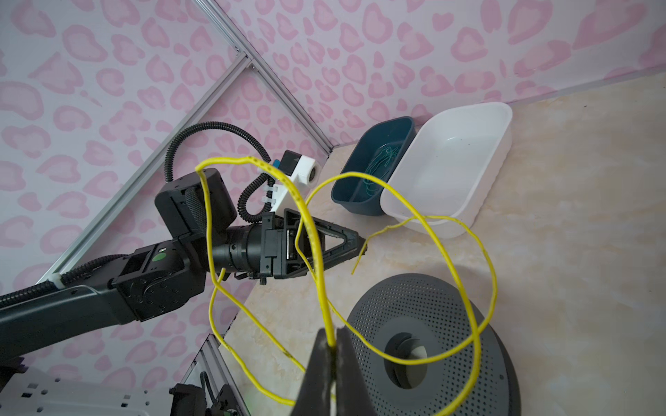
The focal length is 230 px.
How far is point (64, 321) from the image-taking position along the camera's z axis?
9.43 inches

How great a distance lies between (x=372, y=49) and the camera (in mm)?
546

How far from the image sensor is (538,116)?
408 millimetres

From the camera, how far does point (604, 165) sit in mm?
308

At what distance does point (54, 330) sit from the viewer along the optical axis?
0.240 metres

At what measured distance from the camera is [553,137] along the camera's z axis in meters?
0.372

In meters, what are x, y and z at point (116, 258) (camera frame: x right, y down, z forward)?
(-0.265, 0.056, 0.287)

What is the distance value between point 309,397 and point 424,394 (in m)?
0.248

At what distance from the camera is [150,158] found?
58.4 centimetres

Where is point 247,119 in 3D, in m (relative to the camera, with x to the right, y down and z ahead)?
(-0.274, -0.276, 0.760)

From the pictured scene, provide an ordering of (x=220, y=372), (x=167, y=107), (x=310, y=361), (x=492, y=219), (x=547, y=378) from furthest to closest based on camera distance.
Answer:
(x=167, y=107) > (x=220, y=372) > (x=492, y=219) > (x=547, y=378) > (x=310, y=361)

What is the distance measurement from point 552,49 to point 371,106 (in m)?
0.385

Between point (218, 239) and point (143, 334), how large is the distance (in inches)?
22.84

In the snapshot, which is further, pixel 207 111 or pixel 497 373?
pixel 207 111

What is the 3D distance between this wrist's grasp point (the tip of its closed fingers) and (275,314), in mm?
533

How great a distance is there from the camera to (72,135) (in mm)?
527

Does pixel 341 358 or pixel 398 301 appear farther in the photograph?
pixel 398 301

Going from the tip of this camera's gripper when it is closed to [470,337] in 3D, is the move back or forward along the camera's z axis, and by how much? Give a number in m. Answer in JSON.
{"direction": "forward", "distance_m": 0.144}

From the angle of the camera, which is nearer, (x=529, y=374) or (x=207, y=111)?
(x=529, y=374)

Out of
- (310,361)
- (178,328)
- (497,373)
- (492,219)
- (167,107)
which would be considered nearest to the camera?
(310,361)

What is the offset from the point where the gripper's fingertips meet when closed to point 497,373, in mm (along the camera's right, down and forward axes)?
(156, 92, 122)

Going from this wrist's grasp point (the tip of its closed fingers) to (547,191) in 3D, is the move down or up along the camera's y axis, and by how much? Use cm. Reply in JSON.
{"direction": "up", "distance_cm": 7.5}

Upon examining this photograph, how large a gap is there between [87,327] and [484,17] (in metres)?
0.697

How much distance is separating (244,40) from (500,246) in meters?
0.824

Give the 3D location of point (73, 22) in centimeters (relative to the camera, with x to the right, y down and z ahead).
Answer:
(-57.3, -39.0, 51.9)

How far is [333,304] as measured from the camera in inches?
18.60

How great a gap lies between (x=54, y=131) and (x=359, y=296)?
28.95 inches
